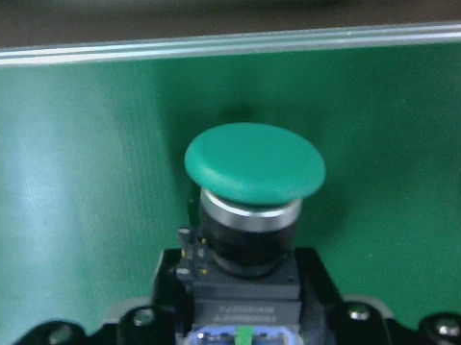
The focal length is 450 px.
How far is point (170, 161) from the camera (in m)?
0.154
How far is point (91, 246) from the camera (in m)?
0.165
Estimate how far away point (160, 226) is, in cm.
16.2
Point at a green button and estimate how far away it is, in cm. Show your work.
Position in the image: (257, 164)
Edge pixels: (185, 158), (325, 169)
Size in the image = √((325 - 185)² + (169 - 158)²) = 140 px
Actual size ≈ 4.1 cm
Distance from the camera = focal length · actual size / size in the image = 450 · 4.1 / 140 = 13.2 cm
